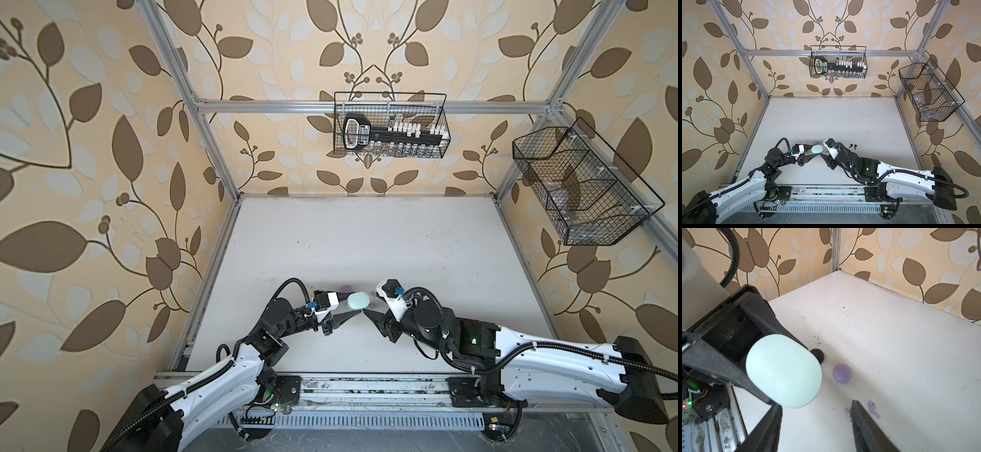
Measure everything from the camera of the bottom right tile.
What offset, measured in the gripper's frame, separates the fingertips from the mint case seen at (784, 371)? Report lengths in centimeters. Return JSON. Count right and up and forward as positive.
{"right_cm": -2.3, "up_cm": 2.4, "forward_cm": 1.1}
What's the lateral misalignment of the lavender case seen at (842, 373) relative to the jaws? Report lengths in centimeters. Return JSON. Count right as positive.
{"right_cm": 6.8}
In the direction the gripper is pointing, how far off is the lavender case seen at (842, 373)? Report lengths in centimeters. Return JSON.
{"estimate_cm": 18.1}
